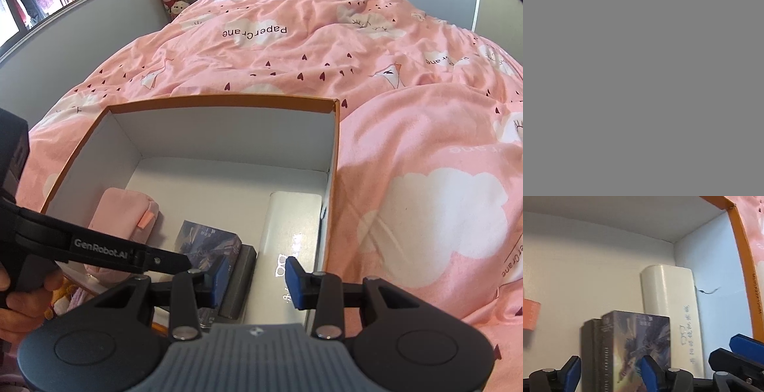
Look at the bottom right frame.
[request] Tell me which of the photo card box at <630, 356> and the point at <539, 214> is more distant from the lens.
[reply] When the photo card box at <630, 356> and the point at <539, 214> are compared by camera distance, the farther is the point at <539, 214>.
[request] what is the distance from camera to the point at <680, 213> minus the distance to the dark grey box at <589, 348>
Answer in inches.
[reply] The depth offset of the point at <680, 213> relative to the dark grey box at <589, 348> is 2.0 inches.
[request] Distance from the dark grey box at <589, 348> to the point at <663, 288> (inches)?
[reply] Going straight from the point at <663, 288> to the dark grey box at <589, 348> covers 4.0 inches.
[request] So how far away from us is the point at <599, 390> in this picture (inches)?
[reply] The range from the camera to the point at <599, 390> is 6.7 inches.
